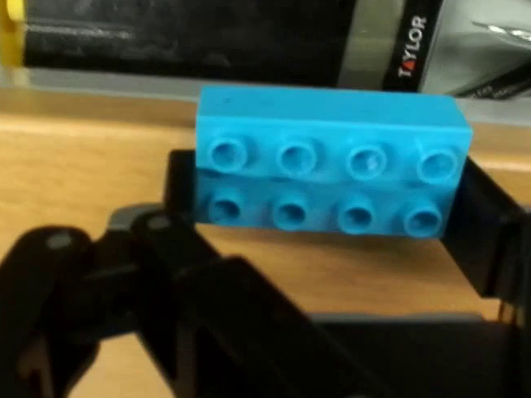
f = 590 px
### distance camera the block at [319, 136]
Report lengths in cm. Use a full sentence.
The range from the camera to the block at [319, 136] is 14.1 centimeters.

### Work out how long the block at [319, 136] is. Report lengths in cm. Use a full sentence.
In real life, the block at [319, 136] is about 6.4 centimeters long.

